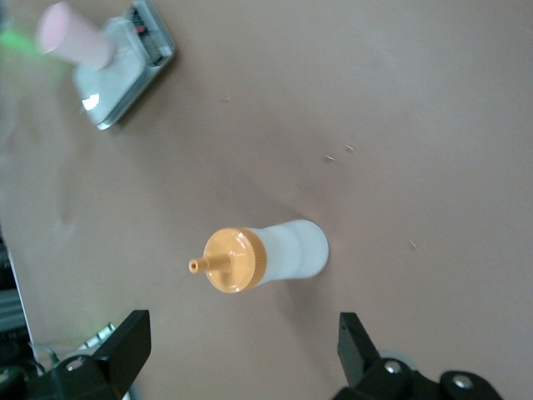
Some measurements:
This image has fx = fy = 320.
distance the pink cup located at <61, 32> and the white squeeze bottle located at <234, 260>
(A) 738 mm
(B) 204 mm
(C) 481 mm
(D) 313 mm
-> C
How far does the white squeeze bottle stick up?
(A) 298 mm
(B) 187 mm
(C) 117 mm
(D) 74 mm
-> B
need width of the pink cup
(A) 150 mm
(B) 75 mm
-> B
